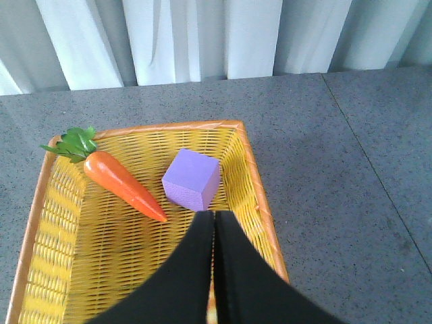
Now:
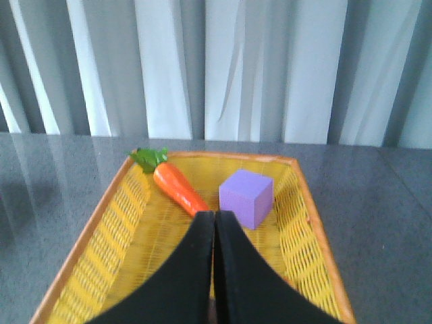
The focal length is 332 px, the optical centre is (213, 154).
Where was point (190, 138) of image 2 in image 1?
[120, 86]
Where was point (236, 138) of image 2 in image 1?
[174, 81]
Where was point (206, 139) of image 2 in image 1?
[140, 85]
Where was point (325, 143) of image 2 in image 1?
[270, 75]
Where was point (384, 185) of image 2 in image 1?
[330, 128]
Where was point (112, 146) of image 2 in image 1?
[26, 111]
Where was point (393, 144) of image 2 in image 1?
[339, 65]
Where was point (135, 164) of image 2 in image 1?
[58, 157]
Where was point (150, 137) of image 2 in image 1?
[72, 89]
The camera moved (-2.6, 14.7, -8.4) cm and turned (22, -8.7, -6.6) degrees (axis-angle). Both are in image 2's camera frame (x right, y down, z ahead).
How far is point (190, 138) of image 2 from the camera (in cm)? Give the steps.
Match in image 1: (120, 86)
Lens distortion: small
Without the rotation = (120, 86) rotated by (-22, 8.7, 6.6) degrees = (174, 208)
Parallax in y = 208 - 138 = 70 px
Pixels from centre = 208 - 154 = 54 px
Depth = (focal length * move down - pixels from centre * move ahead) / parallax = (332 * 14.7 - 54 * (-8.4)) / 70 = (4880.4 - (-453.6)) / 70 = 5334 / 70 = 76.2 cm
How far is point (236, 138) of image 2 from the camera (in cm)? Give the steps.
Match in image 1: (174, 81)
Lens distortion: small
Without the rotation = (174, 81) rotated by (-22, 8.7, 6.6) degrees = (226, 209)
Parallax in y = 209 - 138 = 71 px
Pixels from centre = 209 - 154 = 55 px
Depth = (focal length * move down - pixels from centre * move ahead) / parallax = (332 * 14.7 - 55 * (-8.4)) / 71 = (4880.4 - (-462)) / 71 = 5342.4 / 71 = 75.2 cm
